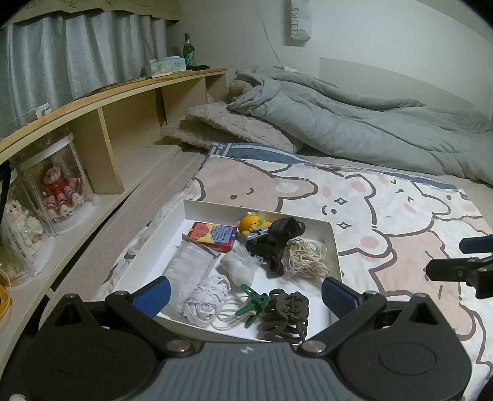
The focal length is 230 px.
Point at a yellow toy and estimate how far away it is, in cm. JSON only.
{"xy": [252, 221], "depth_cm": 42.4}
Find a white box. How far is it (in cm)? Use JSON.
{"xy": [149, 263], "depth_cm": 37.6}
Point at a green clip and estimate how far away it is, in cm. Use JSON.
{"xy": [257, 302], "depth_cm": 30.2}
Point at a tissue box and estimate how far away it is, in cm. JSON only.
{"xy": [166, 66], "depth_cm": 81.9}
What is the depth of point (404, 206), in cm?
54.8
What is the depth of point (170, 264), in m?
0.363
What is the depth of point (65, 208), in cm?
45.4
